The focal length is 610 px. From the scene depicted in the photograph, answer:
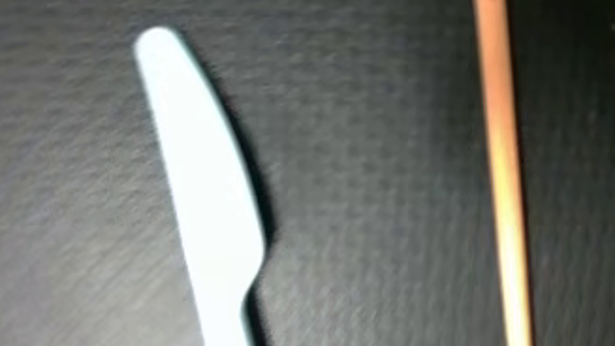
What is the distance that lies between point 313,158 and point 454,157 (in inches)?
1.63

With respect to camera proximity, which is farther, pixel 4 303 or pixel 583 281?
pixel 4 303

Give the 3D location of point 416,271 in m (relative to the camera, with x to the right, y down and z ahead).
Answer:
(0.034, 0.030, 0.183)

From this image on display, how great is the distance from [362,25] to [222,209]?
68 millimetres

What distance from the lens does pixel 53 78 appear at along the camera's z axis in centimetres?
19.1

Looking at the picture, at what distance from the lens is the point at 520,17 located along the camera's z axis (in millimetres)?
163

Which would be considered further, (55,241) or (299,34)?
(55,241)

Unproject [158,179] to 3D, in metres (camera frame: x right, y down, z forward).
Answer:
(-0.043, 0.002, 0.192)

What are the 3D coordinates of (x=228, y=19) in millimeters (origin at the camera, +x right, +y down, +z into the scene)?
(-21, -43, 178)

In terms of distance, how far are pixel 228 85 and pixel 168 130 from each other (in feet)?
0.07

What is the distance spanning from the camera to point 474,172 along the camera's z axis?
0.570ft

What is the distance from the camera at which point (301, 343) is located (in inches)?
7.64

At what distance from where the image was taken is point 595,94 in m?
0.16

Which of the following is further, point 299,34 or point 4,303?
point 4,303

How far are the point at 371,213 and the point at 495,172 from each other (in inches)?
1.52

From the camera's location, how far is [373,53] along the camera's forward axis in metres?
0.17

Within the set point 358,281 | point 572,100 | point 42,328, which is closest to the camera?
point 572,100

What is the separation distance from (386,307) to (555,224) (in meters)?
0.06

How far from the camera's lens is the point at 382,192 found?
180 millimetres

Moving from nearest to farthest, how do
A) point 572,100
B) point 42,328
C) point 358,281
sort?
point 572,100 → point 358,281 → point 42,328

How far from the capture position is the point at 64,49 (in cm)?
18.9

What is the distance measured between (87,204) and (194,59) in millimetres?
56

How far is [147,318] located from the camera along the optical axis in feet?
0.66
